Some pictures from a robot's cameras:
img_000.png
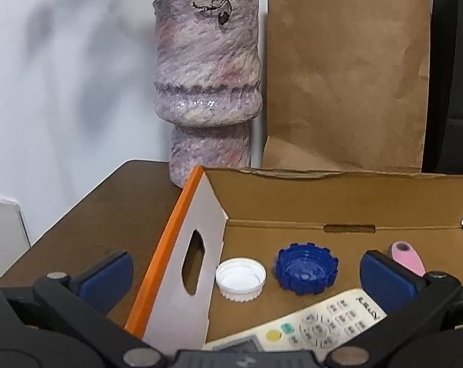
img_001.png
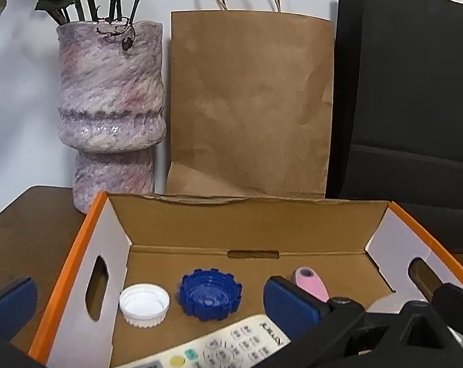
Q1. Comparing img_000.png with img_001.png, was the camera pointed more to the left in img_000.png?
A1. Yes.

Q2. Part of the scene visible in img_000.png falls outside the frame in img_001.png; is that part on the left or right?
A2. Left.

